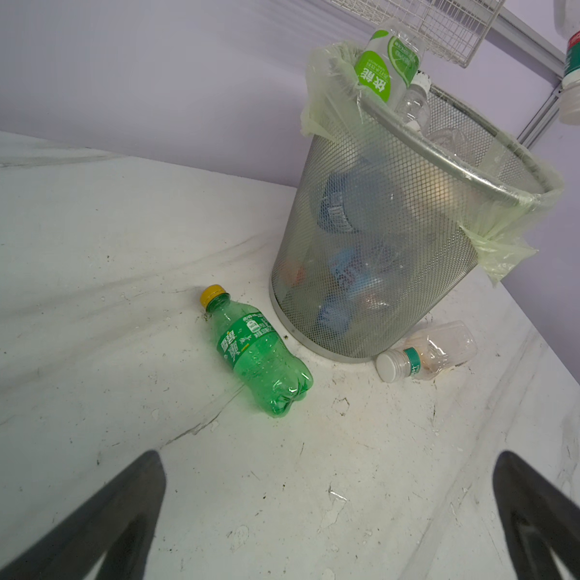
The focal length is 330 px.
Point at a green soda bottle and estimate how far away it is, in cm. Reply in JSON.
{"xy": [270, 369], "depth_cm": 33.8}
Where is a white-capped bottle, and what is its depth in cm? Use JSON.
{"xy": [435, 349], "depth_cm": 46.5}
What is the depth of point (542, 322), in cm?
79.1
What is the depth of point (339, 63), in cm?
27.6
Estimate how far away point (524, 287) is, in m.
0.83
